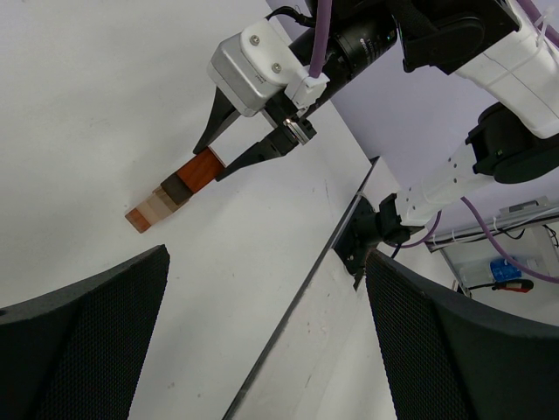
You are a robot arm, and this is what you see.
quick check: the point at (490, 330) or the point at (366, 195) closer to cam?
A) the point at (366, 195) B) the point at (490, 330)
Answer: B) the point at (490, 330)
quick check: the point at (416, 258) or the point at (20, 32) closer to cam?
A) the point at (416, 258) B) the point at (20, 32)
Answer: B) the point at (20, 32)
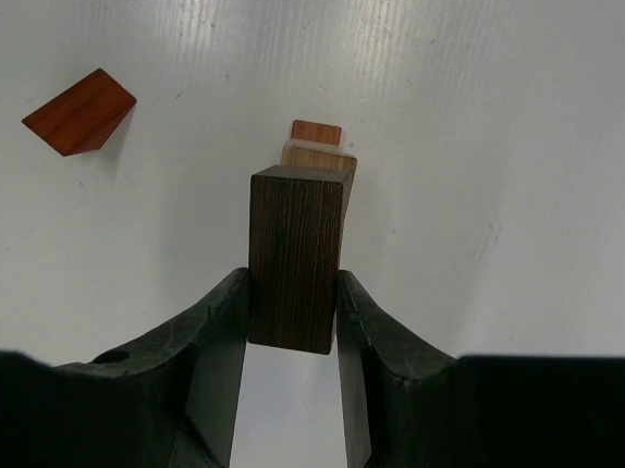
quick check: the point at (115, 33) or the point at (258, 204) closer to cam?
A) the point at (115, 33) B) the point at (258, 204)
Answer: B) the point at (258, 204)
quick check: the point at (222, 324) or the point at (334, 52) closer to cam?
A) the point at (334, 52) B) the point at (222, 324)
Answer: B) the point at (222, 324)
